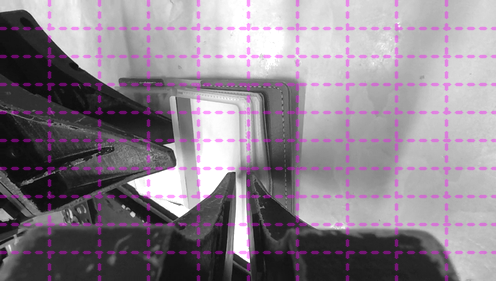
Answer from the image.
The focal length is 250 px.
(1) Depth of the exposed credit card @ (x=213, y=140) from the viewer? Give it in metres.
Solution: 0.154 m.
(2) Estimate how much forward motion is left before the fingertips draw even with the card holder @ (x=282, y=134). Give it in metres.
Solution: Around 0.007 m forward.
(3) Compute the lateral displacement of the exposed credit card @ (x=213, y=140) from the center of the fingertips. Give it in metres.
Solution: I'd say 0.017 m to the left.
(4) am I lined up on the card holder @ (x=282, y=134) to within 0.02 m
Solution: No
